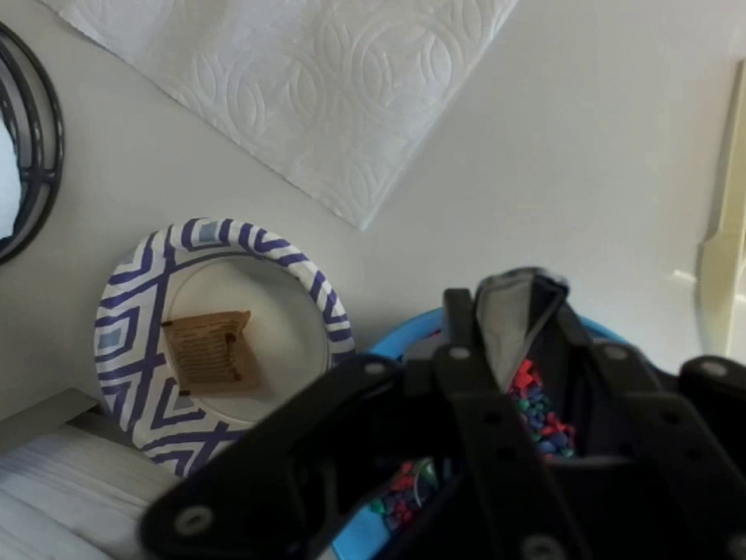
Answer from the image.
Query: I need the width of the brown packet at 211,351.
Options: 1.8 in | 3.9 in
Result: 1.8 in
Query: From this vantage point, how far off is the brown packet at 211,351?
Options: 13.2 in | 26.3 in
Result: 13.2 in
